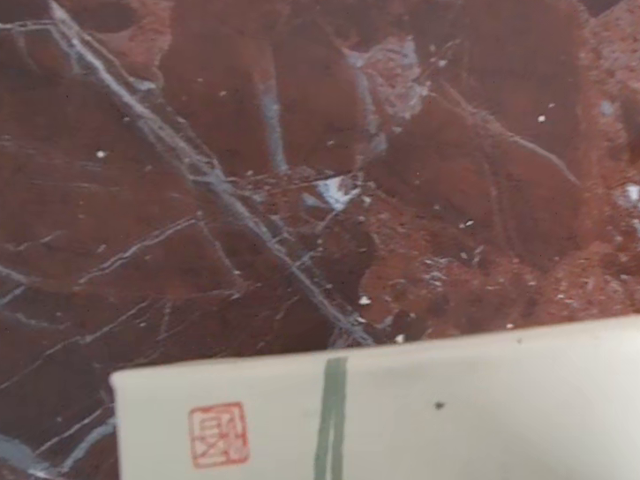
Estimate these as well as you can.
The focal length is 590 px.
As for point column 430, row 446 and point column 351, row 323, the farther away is point column 351, row 323.
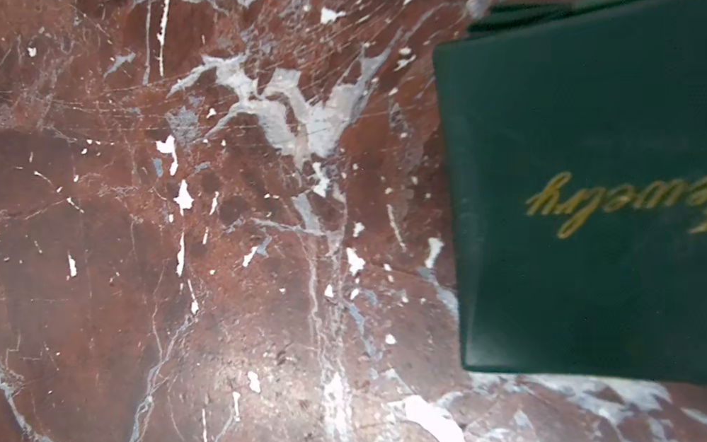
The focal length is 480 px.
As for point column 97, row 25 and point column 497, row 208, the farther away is point column 97, row 25.
